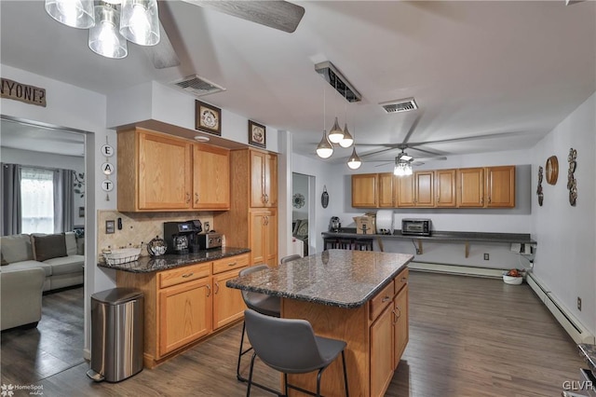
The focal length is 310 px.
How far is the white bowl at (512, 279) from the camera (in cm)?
528.1
